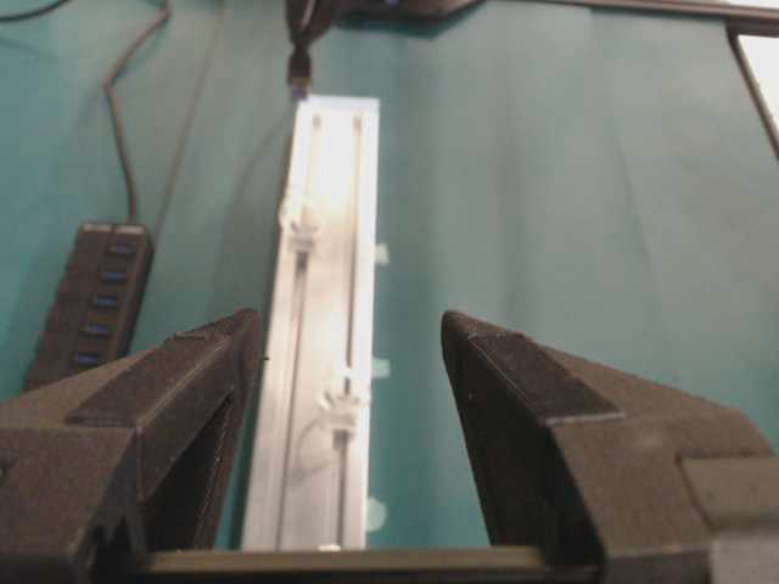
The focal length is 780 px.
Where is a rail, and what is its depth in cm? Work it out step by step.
Location: (310, 403)
Edges: (269, 322), (373, 327)
Apparent span = sqrt((373 - 269)^2 + (327 - 322)^2) = 104 px
True span ≈ 6.2 cm
Depth = focal length * true span / apparent span = 780 * 6.2 / 104 = 46.5 cm
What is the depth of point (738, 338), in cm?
50.2
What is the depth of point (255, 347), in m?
0.16
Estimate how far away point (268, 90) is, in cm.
63.0
